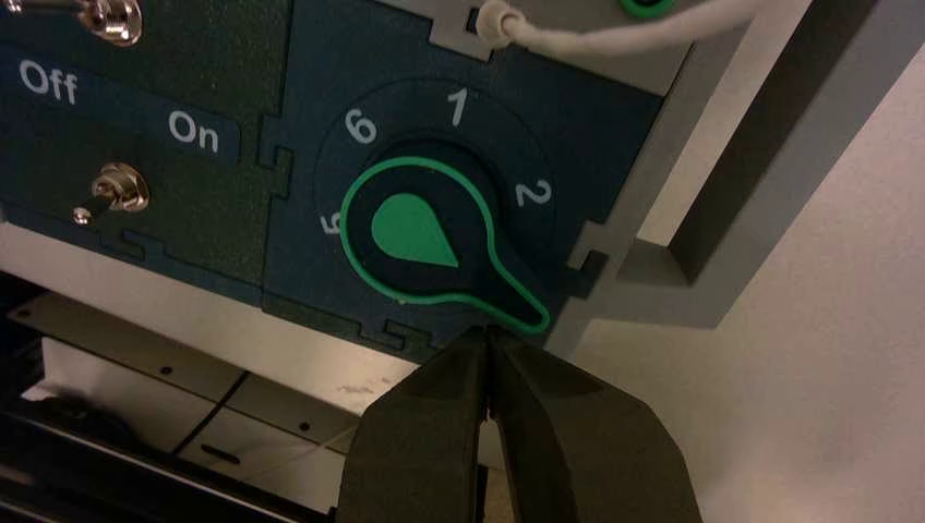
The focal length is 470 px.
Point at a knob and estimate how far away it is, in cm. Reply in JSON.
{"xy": [420, 233], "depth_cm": 12.1}
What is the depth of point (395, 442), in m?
0.073
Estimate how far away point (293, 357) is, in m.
0.299
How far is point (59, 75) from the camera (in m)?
0.139
